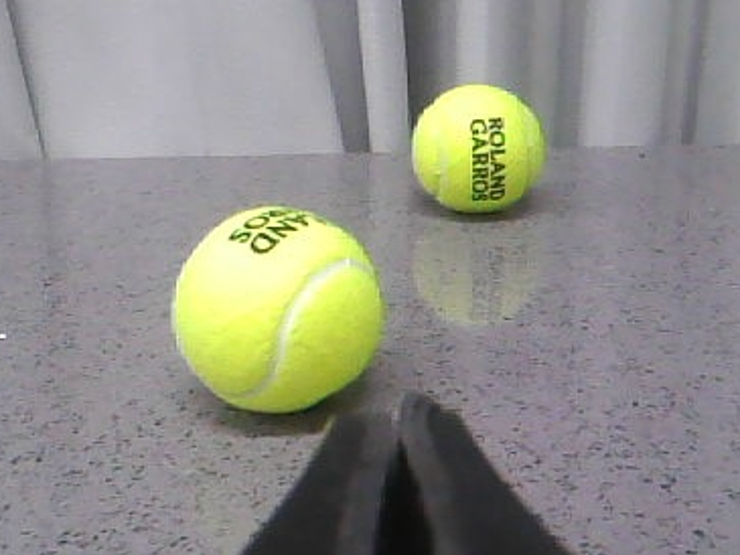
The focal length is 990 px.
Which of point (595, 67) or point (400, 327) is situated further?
point (595, 67)

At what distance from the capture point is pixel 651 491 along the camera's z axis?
28.8 centimetres

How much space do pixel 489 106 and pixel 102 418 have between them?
256mm

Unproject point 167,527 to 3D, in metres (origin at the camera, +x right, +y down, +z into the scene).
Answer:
(-0.057, 0.070, 0.283)

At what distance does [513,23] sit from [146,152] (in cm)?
25.7

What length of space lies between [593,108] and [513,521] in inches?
23.29

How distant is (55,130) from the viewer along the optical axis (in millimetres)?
666

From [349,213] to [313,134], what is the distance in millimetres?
132

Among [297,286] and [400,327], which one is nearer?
[297,286]

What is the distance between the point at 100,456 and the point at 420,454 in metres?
0.235

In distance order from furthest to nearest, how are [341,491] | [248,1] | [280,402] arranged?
[248,1] > [280,402] > [341,491]

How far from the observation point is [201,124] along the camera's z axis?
65.7 centimetres

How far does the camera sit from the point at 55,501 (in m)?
0.297

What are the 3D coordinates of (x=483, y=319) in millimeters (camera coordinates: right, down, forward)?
(46, 17, 405)

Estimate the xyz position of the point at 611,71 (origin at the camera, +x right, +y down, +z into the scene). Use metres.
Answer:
(0.156, -0.133, 0.636)

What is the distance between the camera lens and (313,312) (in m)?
0.307

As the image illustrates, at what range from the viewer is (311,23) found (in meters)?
0.630

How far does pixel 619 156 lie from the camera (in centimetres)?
62.9

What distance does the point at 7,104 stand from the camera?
65.6 centimetres

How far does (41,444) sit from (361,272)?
0.386 feet

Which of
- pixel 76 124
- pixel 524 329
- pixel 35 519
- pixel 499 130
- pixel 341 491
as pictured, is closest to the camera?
pixel 341 491

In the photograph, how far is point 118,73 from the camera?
25.52 inches

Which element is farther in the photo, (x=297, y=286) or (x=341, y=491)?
(x=297, y=286)
